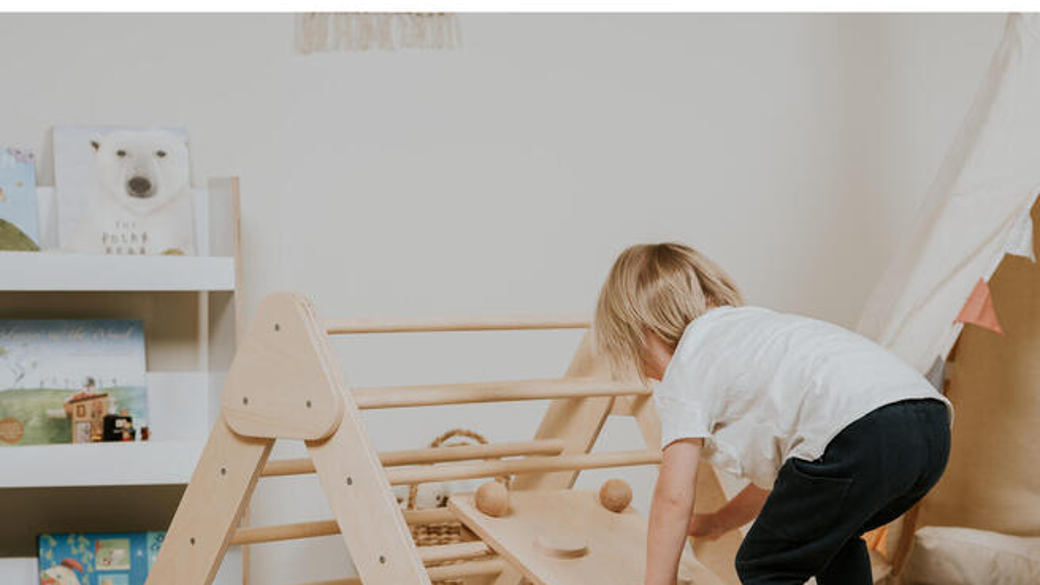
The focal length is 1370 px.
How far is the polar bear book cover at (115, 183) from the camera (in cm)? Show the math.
Endpoints: (53, 192), (193, 192)
Physical size ≈ 29.7 cm
Apparent size = 193 - 53 = 140 px
Depth = focal length · physical size / apparent size = 1370 · 29.7 / 140 = 290.6 cm
